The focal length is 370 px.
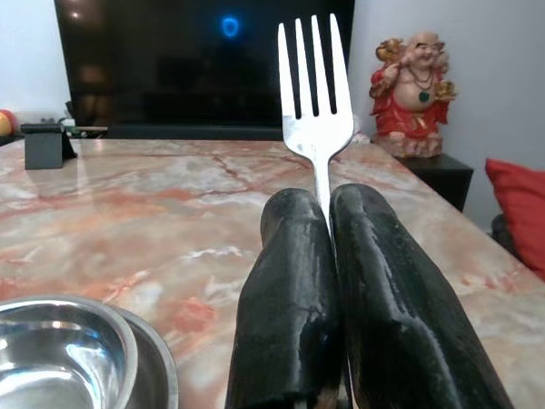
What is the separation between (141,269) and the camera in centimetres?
36.4

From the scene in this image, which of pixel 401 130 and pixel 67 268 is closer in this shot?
pixel 67 268

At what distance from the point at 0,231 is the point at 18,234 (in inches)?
1.09

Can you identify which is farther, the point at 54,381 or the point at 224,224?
the point at 224,224

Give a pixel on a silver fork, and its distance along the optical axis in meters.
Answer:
(318, 134), 0.120 meters

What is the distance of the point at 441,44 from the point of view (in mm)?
1339

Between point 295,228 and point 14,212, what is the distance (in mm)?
539

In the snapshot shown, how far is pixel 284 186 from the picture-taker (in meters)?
0.590

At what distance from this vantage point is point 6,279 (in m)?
0.344

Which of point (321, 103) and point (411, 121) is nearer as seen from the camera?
point (321, 103)

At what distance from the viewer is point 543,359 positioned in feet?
0.911

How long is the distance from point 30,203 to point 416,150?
1257mm

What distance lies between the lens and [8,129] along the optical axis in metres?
1.461

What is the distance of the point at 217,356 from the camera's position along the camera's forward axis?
265 mm

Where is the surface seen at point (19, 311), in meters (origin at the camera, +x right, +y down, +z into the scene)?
(-0.163, 0.069, 0.232)

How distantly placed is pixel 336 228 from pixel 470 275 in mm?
354

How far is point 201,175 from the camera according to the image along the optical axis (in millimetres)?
633

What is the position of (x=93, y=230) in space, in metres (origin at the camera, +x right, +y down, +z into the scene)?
(-0.219, 0.031, 0.439)
